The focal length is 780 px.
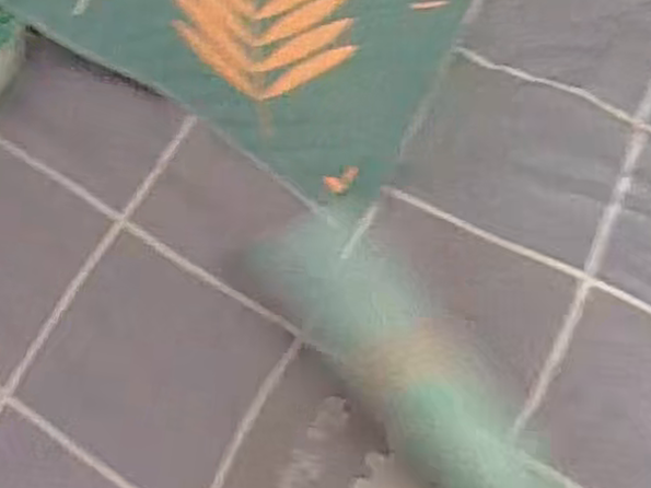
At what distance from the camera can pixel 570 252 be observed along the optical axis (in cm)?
61.2

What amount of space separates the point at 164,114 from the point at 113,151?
50 millimetres

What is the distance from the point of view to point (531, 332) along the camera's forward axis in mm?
596

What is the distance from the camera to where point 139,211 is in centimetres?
58.3

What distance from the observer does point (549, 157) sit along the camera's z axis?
0.635 meters

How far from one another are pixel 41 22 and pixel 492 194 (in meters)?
0.374

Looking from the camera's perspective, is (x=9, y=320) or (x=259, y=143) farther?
(x=259, y=143)

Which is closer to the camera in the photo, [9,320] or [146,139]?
[9,320]

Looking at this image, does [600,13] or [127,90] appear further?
[600,13]

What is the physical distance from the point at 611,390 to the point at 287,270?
0.782 feet

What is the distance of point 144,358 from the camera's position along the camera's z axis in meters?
0.569

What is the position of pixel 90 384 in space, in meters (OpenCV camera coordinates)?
(-0.171, 0.101, 0.552)

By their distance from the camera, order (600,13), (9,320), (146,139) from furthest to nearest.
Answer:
(600,13) → (146,139) → (9,320)

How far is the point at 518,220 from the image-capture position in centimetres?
61.7

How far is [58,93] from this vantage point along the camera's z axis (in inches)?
22.63

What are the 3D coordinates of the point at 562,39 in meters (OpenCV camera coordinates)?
(0.196, -0.174, 0.684)

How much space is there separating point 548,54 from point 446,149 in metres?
0.136

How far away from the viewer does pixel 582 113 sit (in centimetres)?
64.3

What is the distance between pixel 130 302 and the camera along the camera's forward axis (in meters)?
0.573

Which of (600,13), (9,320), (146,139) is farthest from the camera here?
(600,13)

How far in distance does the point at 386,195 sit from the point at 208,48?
0.176 m

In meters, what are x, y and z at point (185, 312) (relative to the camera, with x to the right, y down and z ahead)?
(-0.107, 0.051, 0.583)

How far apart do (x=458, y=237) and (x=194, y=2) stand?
26.6 centimetres
